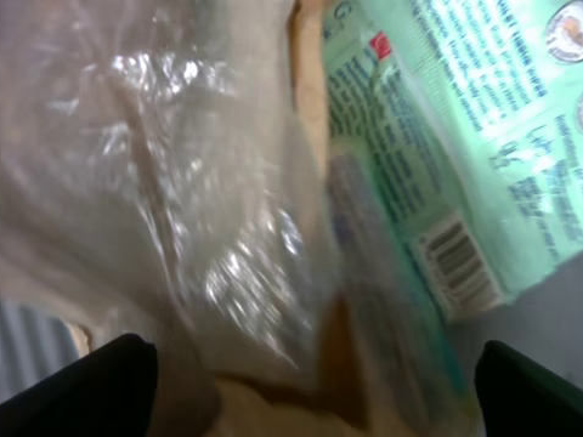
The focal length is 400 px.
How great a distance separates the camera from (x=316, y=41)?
9.0 centimetres

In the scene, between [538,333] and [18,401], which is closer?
[18,401]

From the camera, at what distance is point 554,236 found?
95mm

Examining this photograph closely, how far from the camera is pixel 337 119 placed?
94 millimetres

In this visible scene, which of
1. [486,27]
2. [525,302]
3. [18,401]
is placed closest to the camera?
[18,401]

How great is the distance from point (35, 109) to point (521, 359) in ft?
0.460

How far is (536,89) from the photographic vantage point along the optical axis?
0.087 m

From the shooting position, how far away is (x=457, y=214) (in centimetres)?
9.5

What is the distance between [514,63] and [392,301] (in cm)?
6.3

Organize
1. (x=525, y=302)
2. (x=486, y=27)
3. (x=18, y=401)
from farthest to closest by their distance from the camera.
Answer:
(x=525, y=302) → (x=486, y=27) → (x=18, y=401)

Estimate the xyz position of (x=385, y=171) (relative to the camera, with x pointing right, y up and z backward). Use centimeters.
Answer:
(2.3, 1.1, -9.4)

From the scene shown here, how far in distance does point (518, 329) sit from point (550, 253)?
0.037 meters

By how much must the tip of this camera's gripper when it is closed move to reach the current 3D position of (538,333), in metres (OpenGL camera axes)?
(0.075, -0.003, -0.026)

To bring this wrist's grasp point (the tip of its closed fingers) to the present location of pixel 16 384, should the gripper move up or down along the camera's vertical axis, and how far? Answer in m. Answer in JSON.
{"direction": "down", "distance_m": 0.023}

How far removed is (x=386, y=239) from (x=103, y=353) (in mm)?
67

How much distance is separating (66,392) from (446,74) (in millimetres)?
98

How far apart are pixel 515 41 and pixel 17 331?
171 millimetres

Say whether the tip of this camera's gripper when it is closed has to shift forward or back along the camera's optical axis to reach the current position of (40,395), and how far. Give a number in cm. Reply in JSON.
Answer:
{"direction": "back", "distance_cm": 2.9}

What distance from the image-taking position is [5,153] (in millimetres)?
119

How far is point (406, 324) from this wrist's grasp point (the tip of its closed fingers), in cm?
2.7

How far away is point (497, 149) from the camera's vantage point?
91 millimetres

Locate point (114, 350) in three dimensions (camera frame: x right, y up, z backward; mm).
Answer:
(-37, -28, -85)

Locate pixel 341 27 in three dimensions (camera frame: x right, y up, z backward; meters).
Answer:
(0.012, 0.043, -0.089)

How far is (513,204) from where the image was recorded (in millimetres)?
93

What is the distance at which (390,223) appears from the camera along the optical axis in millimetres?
96

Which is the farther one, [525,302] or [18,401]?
[525,302]
